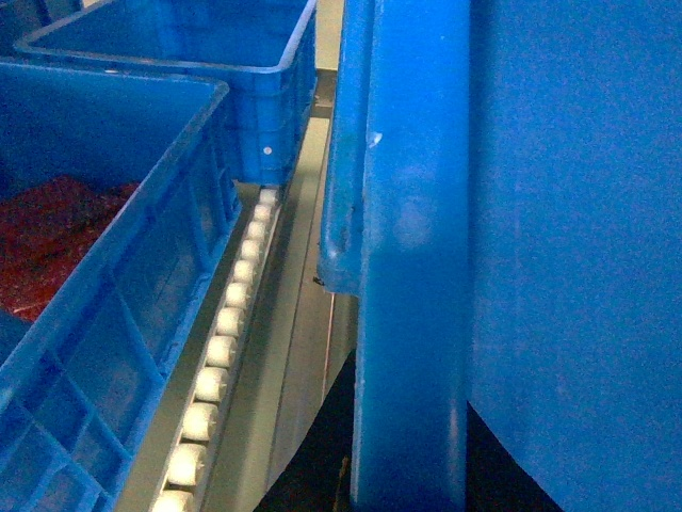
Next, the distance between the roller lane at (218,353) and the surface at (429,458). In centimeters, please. 38.5 cm
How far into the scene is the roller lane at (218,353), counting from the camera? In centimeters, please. 41.6 cm
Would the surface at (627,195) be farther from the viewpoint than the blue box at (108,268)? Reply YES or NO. NO
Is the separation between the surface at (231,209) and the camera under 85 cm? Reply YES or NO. YES
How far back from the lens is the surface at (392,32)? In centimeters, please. 7.1 cm
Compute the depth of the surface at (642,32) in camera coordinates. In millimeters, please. 243 mm
